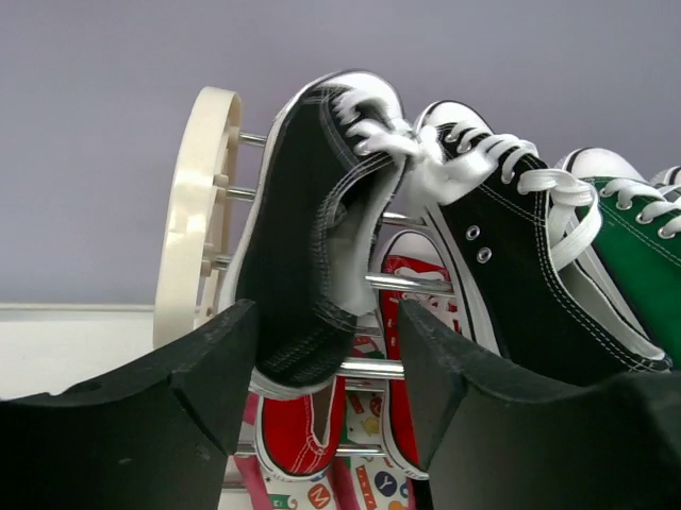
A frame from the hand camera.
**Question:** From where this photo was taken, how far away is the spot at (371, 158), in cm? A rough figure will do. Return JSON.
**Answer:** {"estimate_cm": 17}

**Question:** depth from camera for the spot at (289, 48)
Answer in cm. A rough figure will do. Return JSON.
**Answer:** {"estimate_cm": 33}

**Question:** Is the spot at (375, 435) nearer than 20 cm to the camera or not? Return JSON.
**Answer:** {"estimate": false}

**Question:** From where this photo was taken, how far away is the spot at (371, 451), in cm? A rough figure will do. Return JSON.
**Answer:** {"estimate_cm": 34}

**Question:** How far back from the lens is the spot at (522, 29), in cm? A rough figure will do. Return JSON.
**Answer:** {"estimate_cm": 34}

